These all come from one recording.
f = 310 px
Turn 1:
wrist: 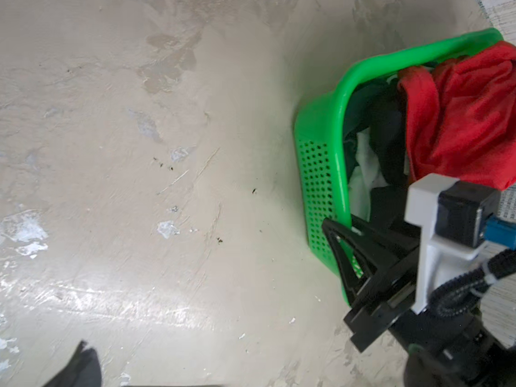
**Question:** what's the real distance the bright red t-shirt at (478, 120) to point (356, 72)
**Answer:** about 0.160 m

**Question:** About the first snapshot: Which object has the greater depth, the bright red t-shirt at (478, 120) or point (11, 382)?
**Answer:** the bright red t-shirt at (478, 120)

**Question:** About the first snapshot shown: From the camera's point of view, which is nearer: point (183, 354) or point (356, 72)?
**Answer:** point (356, 72)

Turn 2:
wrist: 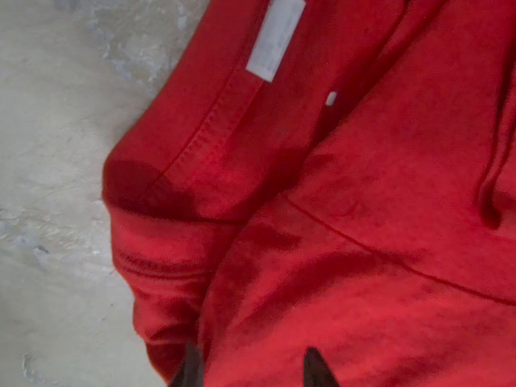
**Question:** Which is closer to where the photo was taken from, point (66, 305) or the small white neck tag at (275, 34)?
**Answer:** the small white neck tag at (275, 34)

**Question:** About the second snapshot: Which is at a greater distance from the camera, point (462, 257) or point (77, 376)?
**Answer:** point (77, 376)

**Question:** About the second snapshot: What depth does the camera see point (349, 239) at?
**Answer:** about 0.124 m

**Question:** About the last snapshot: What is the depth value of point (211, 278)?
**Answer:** about 0.125 m

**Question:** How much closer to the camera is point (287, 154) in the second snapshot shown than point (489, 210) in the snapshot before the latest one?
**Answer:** 0.086 m

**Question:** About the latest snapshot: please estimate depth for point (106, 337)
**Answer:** about 0.144 m

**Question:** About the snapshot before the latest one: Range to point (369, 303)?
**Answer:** about 0.268 m

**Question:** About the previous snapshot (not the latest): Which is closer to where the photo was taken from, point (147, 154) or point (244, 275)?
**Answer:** point (147, 154)

